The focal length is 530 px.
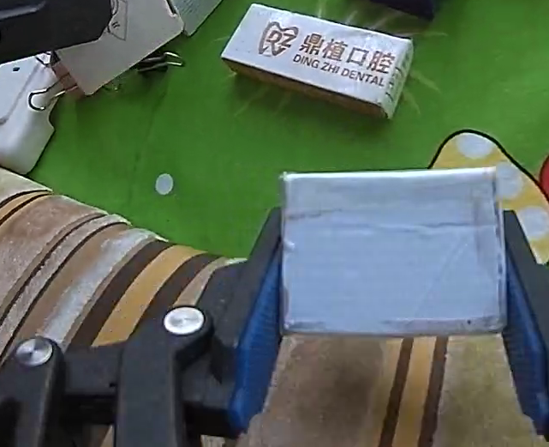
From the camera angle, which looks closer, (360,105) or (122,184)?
(360,105)

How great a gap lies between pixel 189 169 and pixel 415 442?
0.151 m

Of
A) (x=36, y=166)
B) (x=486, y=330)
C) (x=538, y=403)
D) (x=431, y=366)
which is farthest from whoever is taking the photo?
(x=36, y=166)

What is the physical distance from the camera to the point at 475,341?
159mm

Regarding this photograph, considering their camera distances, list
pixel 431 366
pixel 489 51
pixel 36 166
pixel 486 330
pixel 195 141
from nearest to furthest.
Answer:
pixel 486 330
pixel 431 366
pixel 489 51
pixel 195 141
pixel 36 166

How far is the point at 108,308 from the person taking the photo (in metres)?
0.172

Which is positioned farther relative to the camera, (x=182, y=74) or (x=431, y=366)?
(x=182, y=74)

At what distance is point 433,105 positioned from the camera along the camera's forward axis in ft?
0.651

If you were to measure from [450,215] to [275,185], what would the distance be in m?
0.124

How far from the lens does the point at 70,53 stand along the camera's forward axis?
146 mm

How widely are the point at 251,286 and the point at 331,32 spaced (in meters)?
0.142

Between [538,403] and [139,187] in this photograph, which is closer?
[538,403]

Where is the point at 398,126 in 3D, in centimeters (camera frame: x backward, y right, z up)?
(-20.2, 4.9, 3.8)

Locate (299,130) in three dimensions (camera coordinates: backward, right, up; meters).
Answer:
(-0.218, 0.010, 0.039)

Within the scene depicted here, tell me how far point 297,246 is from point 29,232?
0.475 feet

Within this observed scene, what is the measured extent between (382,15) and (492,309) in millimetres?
165

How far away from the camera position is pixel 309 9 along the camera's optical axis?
232mm

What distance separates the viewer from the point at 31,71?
10.56 inches

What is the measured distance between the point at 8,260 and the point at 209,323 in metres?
0.145

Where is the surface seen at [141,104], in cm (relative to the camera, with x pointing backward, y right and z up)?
(-25.4, -6.8, 5.6)

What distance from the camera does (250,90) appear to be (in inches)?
9.14

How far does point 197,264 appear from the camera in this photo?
183 mm

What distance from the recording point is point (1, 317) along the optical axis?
180 millimetres
